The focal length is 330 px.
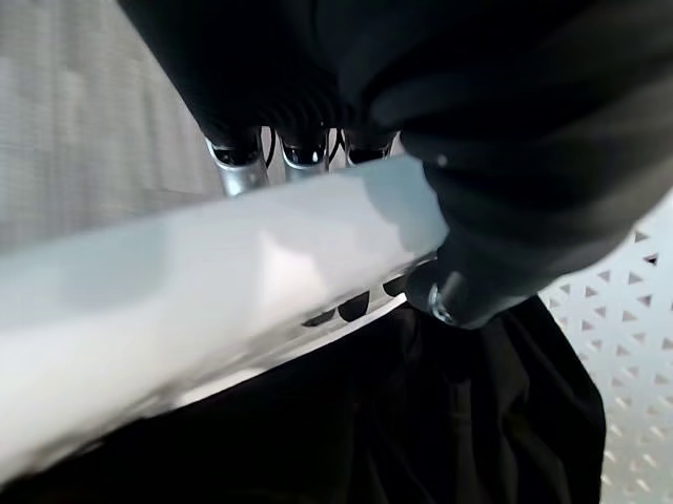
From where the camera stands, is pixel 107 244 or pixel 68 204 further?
pixel 68 204

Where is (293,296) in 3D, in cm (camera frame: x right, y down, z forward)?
(-1.2, 0.6, 7.8)

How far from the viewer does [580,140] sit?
49 millimetres

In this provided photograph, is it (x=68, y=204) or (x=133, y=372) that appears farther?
(x=68, y=204)

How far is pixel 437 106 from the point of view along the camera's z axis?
5.3cm

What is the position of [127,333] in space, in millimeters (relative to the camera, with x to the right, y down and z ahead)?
(-44, 13, 67)

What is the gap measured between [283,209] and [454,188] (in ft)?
0.128

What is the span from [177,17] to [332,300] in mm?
74

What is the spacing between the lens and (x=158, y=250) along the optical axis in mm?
71

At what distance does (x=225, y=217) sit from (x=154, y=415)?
65 millimetres

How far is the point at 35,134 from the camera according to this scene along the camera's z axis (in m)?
0.586

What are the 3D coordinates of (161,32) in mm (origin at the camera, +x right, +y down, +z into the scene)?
(-40, -52, 71)

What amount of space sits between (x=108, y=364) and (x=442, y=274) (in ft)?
0.266

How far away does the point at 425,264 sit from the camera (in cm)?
10.1

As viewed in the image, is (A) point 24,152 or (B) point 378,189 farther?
(A) point 24,152

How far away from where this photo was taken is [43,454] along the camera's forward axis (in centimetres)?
6.6

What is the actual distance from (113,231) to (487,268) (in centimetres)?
8.6

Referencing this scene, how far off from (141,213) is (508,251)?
753mm

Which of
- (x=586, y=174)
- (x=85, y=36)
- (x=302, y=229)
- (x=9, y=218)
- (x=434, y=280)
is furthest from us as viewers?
(x=85, y=36)

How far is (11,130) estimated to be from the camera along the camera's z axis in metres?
0.565

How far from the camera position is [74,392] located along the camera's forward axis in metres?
0.065

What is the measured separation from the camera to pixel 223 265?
73 mm

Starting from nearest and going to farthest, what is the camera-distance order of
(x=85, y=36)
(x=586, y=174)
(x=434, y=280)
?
(x=586, y=174)
(x=434, y=280)
(x=85, y=36)
